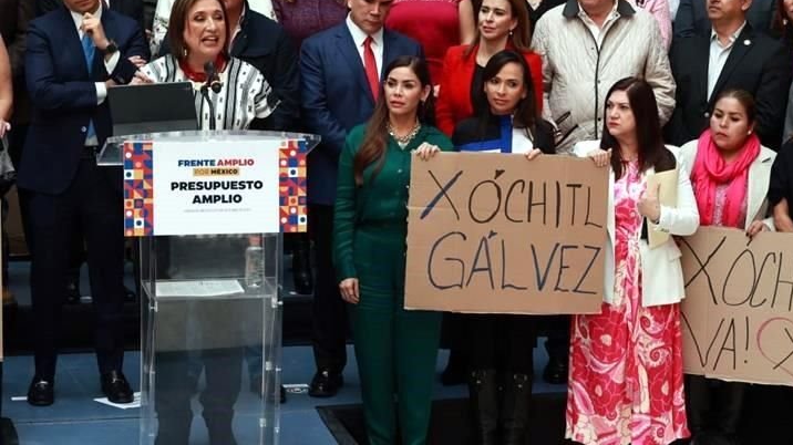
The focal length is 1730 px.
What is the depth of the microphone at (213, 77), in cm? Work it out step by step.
Opposite edges: (215, 62), (212, 91)
Physical size across the line of sight ≈ 12.2 cm
Apparent size = √((215 − 212)² + (91 − 62)²) = 29 px
Distance = focal length × physical size ÷ apparent size = 1730 × 12.2 ÷ 29 = 727.8 cm
